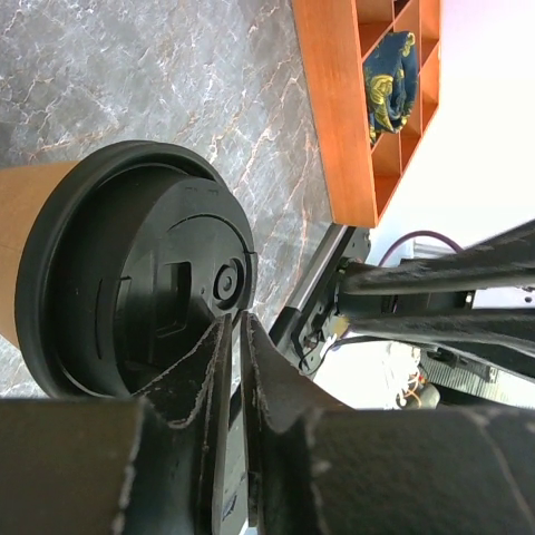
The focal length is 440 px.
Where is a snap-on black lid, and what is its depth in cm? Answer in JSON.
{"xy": [138, 251], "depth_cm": 10.9}
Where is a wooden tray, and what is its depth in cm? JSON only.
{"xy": [339, 30], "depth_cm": 33.4}
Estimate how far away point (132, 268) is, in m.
0.108
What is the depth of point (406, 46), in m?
0.383
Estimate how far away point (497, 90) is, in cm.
56.4
